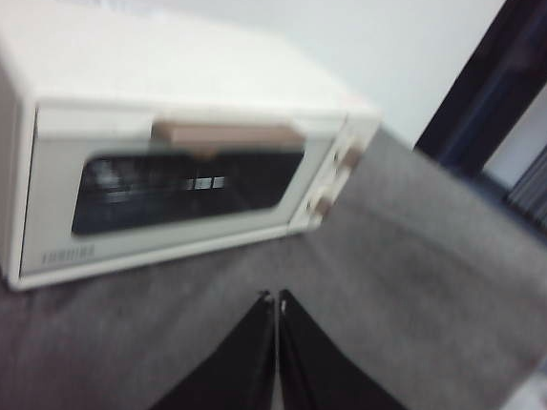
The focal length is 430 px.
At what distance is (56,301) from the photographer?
1.250 feet

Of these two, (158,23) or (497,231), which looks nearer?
(158,23)

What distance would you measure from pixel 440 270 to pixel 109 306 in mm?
496

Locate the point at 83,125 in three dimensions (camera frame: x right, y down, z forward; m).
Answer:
(-0.122, -0.051, 0.281)

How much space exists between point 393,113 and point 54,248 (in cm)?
139.0

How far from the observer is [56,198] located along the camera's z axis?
1.021ft

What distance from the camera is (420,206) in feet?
2.721

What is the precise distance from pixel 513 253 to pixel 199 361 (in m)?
0.683

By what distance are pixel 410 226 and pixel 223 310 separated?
0.426 meters

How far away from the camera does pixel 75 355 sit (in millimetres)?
351

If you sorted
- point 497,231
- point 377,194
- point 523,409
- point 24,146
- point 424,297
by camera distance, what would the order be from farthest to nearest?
point 497,231, point 377,194, point 424,297, point 523,409, point 24,146

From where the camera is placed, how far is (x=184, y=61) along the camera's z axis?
1.225 feet

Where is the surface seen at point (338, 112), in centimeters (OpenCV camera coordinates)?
(6.5, -9.3, 43.4)

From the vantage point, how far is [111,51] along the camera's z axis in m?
0.331

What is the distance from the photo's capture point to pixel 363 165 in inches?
34.65

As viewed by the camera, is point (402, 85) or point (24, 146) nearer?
point (24, 146)

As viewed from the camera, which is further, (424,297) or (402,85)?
(402,85)

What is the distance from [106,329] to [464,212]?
0.746 metres

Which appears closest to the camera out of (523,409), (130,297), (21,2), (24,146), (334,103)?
(24,146)

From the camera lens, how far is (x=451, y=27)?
141.0cm

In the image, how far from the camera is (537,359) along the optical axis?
1.938ft

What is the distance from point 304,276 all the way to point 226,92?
0.872 feet

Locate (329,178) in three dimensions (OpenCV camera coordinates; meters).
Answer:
(0.067, -0.031, 0.516)
